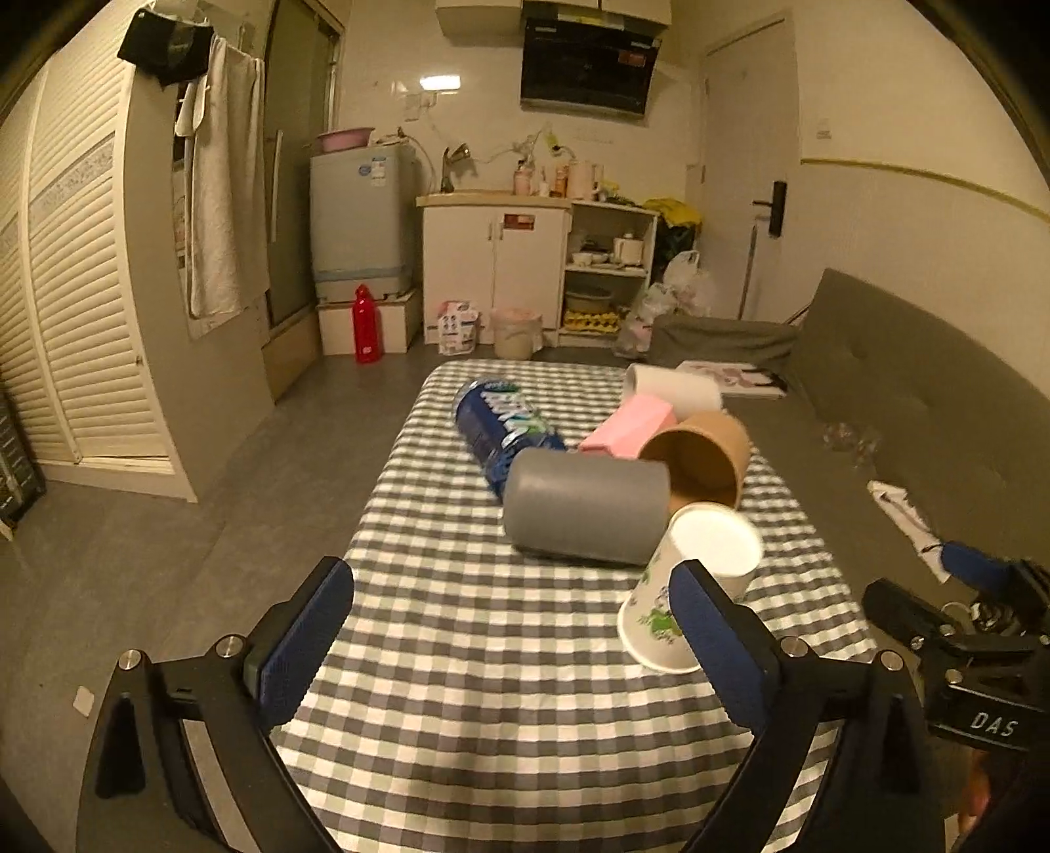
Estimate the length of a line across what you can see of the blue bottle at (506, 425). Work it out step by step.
True span ≈ 6.0 cm
Edges: (471, 453), (531, 406)
Span in pixels = sqrt((531 - 471)^2 + (453 - 406)^2) = 76 px
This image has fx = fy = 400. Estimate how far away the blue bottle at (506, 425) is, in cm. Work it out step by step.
Depth = focal length * true span / span in pixels = 400 * 6.0 / 76 = 31.6 cm
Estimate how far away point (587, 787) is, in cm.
14.0
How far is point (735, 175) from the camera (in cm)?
143.7
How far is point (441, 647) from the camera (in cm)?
21.0
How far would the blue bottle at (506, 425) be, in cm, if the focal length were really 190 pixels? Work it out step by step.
Depth = focal length * true span / span in pixels = 190 * 6.0 / 76 = 15.0 cm
